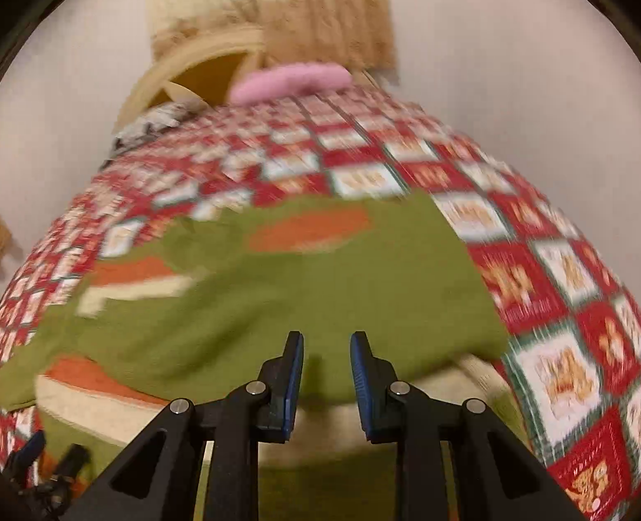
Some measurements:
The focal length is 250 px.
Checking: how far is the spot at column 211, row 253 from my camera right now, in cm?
Roughly 21.5cm from the viewpoint.
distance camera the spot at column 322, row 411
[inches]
I'd estimate 4.3in.
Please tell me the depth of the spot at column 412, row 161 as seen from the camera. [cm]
31.4cm, roughly.
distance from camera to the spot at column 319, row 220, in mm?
225mm from the camera.
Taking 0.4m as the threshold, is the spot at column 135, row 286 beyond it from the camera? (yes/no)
No
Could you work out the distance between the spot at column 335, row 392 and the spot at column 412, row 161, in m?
Close to 0.308m.
